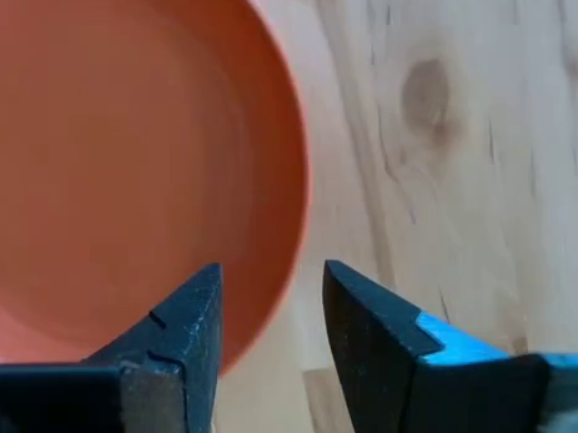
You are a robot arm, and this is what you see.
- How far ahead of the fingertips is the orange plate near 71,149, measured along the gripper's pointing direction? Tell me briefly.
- I'd say 8.2 centimetres.
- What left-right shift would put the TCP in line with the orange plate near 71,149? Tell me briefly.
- For the orange plate near 71,149: 8.4 centimetres to the left.
